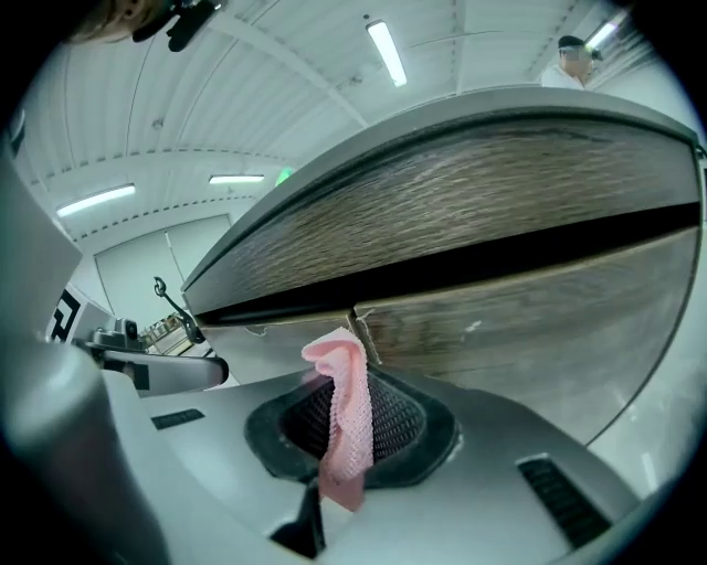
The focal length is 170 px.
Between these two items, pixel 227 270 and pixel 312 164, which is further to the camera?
pixel 227 270

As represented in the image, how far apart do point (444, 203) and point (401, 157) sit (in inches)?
1.12

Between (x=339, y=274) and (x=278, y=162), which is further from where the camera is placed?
(x=278, y=162)

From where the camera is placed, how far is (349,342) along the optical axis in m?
0.099

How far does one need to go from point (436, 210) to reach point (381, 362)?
0.375 feet

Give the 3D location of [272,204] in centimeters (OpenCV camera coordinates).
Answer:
(-5.4, -5.0, 9.7)

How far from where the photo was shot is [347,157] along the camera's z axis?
0.071 meters

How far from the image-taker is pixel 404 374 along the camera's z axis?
0.083m

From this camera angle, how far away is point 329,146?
3.028 m

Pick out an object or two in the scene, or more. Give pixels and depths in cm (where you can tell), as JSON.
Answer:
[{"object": "pink knitted cloth", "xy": [345, 415], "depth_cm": 7.8}, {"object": "grey wood-grain cabinet door", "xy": [530, 320]}]

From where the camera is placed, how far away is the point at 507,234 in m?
0.059

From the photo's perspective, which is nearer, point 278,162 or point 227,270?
point 227,270

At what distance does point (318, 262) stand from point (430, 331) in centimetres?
8.3

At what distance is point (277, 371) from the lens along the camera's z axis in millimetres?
195

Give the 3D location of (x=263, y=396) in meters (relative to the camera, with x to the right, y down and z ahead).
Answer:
(-0.036, 0.046, 0.054)

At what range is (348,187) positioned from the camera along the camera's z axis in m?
0.077

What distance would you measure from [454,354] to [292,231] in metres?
0.134

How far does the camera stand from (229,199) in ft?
11.933
